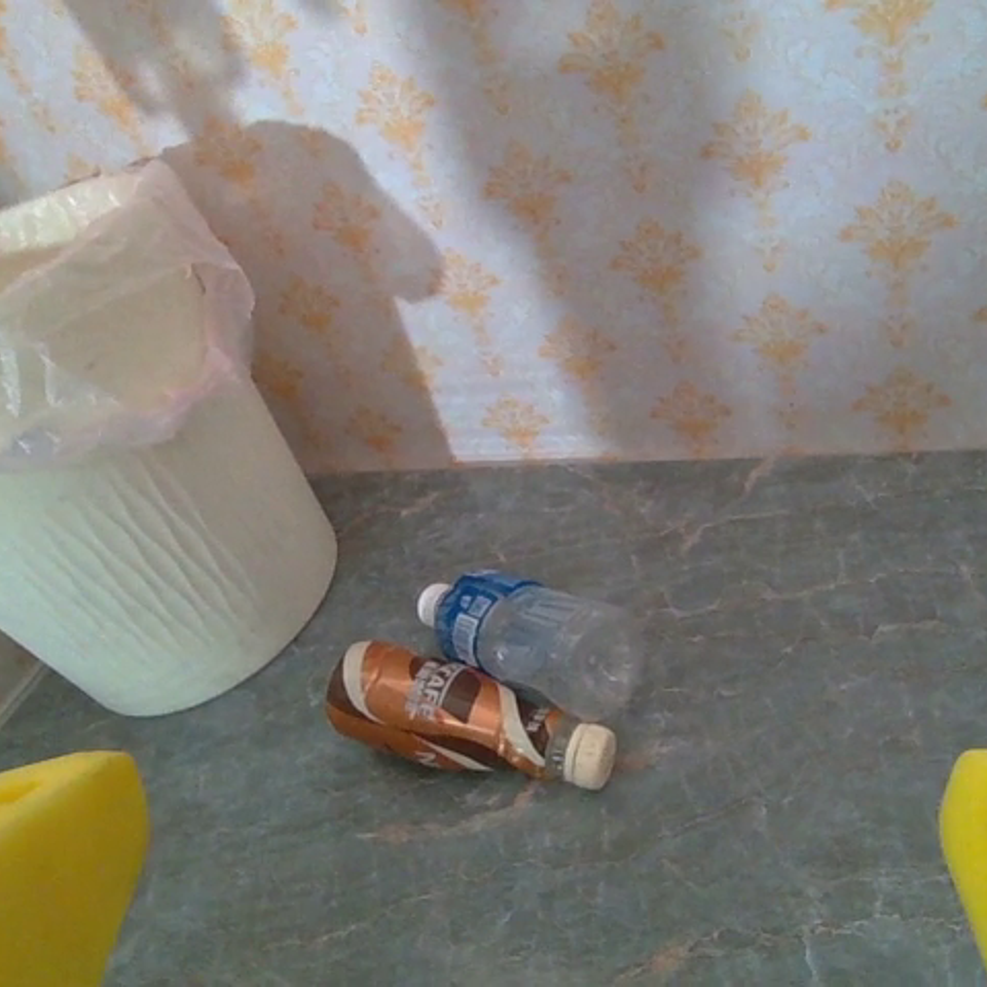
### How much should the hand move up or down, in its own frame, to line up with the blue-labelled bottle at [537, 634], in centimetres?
down: 18.9

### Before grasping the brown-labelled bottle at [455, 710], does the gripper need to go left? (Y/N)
Y.

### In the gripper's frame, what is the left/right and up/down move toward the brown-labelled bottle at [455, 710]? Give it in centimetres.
left: 4.6, then down: 22.4

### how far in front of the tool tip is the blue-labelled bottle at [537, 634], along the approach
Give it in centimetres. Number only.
28.7

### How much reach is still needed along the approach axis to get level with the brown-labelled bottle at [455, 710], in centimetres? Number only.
26.6

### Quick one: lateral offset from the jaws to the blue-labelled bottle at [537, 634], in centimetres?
left: 0.2

